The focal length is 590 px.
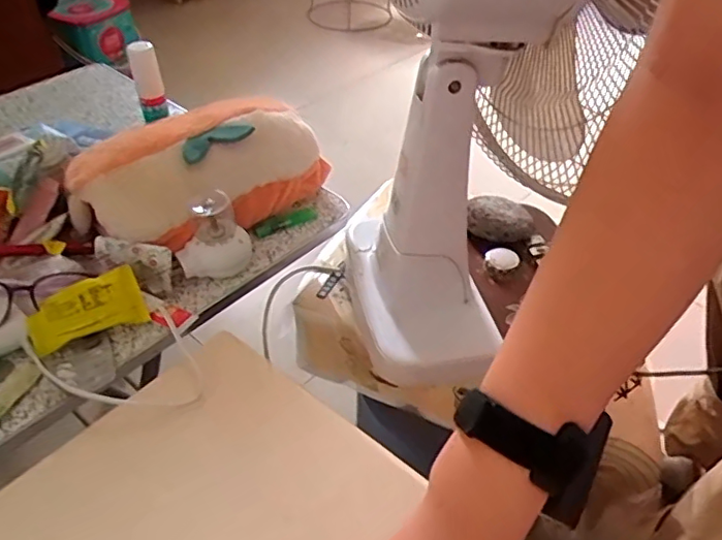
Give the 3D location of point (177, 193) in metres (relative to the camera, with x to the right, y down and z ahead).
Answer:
(-0.189, -0.078, 0.603)

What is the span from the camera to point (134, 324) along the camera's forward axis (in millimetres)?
562

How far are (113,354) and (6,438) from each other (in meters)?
0.11

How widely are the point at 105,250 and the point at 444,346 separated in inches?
14.08

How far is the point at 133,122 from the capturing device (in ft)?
2.85

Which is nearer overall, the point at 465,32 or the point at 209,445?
the point at 465,32

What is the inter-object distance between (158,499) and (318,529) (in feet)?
0.44

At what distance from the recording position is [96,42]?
5.559ft

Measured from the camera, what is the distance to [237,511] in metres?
0.47

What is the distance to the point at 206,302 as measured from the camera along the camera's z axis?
1.941ft

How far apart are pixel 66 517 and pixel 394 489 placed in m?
0.25

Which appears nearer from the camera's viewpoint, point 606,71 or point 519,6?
point 519,6

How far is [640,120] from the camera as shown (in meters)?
0.28

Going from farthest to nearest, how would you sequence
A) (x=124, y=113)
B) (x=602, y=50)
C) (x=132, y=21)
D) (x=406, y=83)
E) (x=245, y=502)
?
1. (x=406, y=83)
2. (x=132, y=21)
3. (x=124, y=113)
4. (x=602, y=50)
5. (x=245, y=502)

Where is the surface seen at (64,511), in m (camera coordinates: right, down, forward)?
(-0.228, 0.186, 0.450)

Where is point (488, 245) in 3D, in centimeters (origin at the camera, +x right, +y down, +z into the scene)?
(15.1, -2.9, 69.8)

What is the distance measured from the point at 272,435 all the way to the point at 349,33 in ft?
6.65

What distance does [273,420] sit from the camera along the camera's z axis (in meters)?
0.53

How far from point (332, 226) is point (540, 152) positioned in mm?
257

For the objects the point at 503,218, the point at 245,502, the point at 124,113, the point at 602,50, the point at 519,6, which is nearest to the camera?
the point at 519,6

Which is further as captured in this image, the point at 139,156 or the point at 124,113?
the point at 124,113

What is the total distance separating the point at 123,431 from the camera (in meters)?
0.49

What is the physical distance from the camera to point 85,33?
1604 mm
